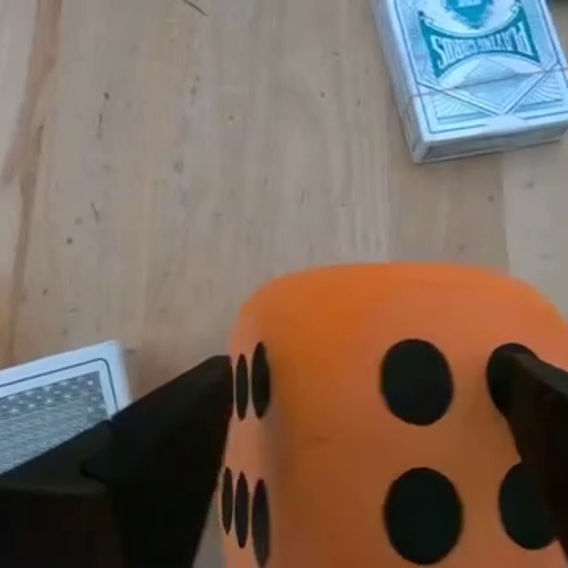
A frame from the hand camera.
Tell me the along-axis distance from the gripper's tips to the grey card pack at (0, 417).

1.6 in

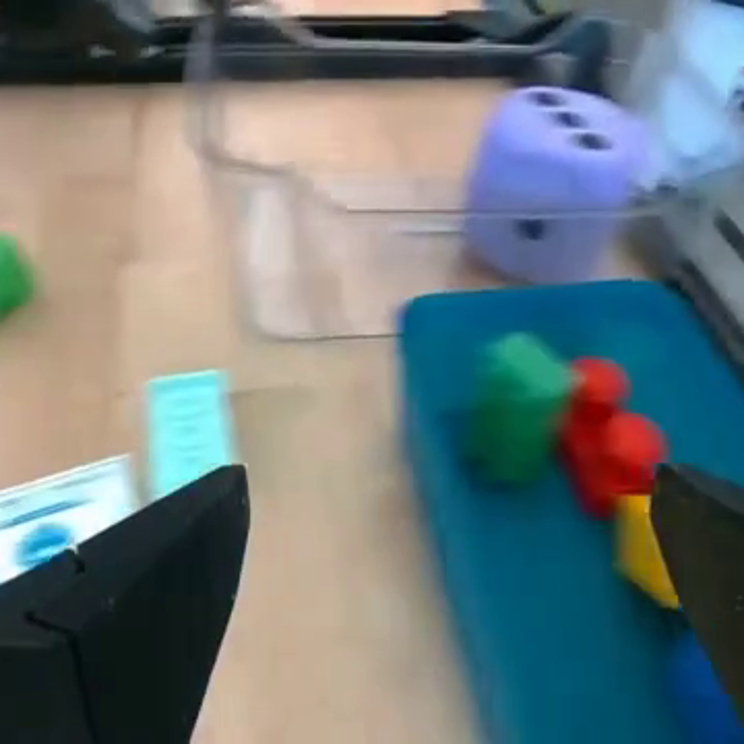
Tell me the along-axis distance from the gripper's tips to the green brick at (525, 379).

5.4 in

